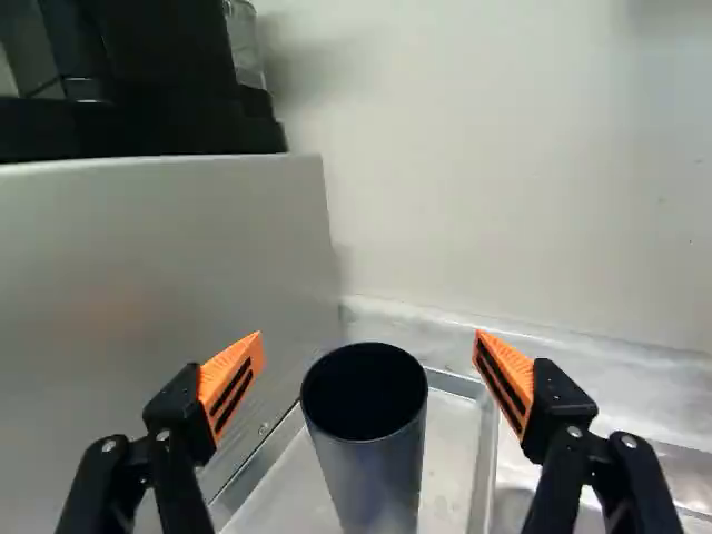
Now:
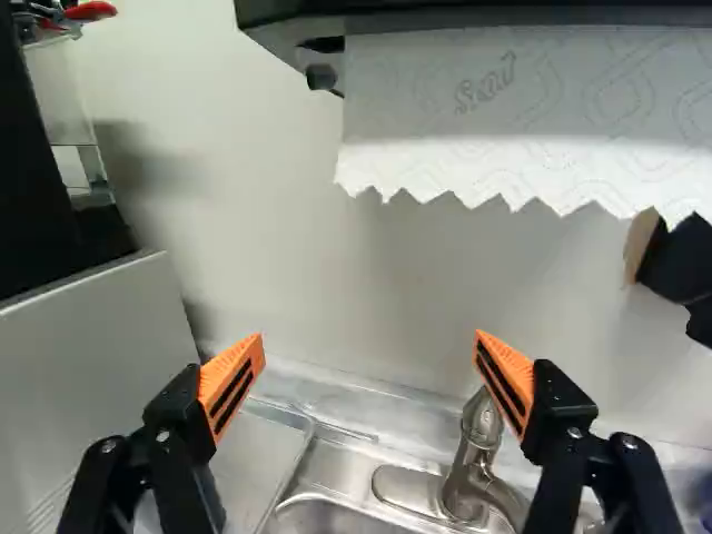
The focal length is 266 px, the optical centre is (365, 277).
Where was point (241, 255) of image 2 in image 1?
[399, 168]
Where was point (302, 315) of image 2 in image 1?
[475, 244]
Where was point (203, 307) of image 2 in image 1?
[334, 250]
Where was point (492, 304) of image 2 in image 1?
out of view
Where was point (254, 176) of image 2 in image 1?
[437, 43]
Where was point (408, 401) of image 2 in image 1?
[647, 361]
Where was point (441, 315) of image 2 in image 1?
out of view
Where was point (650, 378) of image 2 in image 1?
out of view
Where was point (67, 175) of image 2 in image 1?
[229, 32]
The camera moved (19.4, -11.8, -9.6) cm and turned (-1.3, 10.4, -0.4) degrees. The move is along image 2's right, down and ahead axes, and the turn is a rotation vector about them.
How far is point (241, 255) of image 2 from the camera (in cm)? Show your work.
Match in image 1: (399, 168)
Lens distortion: small
With the camera's turn undone = (399, 168) rotated by (1.3, -10.4, 0.4) degrees = (351, 162)
Shift in x = 351 − 241 = 110 px
Pixels from centre = 351 − 365 = -14 px
Depth = (focal length × move right − pixels from centre × move ahead) ÷ shift = (266 × 19.4 − (-14) × (-9.6)) ÷ 110 = (5160.4 − 134.4) ÷ 110 = 5026 ÷ 110 = 45.7 cm
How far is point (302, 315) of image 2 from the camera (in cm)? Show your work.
Match in image 1: (475, 244)
Lens distortion: small
With the camera's turn undone = (475, 244) rotated by (1.3, -10.4, 0.4) degrees = (422, 240)
Shift in x = 422 − 302 = 120 px
Pixels from centre = 422 − 365 = 57 px
Depth = (focal length × move right − pixels from centre × move ahead) ÷ shift = (266 × 19.4 − 57 × (-9.6)) ÷ 120 = (5160.4 − (-547.2)) ÷ 120 = 5707.6 ÷ 120 = 47.6 cm
